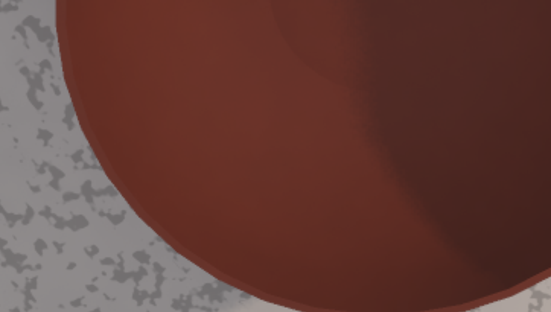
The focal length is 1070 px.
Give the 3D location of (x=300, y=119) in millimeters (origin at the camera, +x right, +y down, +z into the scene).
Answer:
(9, -13, 384)

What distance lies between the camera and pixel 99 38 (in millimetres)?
336

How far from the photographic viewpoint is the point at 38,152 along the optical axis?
40.5cm

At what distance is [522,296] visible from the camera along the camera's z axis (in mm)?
415

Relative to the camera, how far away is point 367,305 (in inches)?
13.72

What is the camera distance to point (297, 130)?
0.383 meters

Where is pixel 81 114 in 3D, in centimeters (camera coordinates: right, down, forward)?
(-5.8, -1.2, 32.5)

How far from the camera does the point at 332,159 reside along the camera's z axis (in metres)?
0.383

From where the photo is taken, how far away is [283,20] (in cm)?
37.4

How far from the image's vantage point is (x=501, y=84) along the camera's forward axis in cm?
37.3

